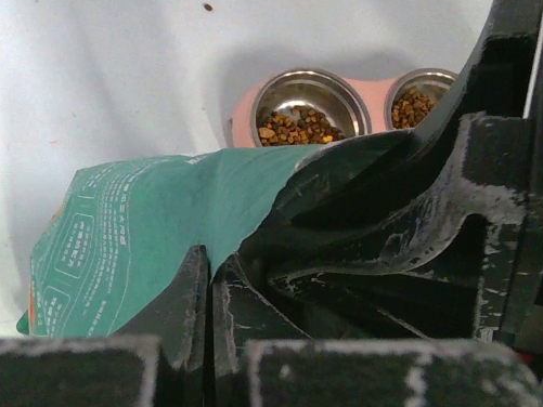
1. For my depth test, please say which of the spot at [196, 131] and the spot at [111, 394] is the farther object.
the spot at [196, 131]
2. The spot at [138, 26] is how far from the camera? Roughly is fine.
54 centimetres
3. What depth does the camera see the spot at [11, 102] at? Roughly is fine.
48 centimetres
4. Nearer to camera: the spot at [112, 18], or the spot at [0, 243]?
the spot at [0, 243]
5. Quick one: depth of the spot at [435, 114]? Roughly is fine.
15 centimetres
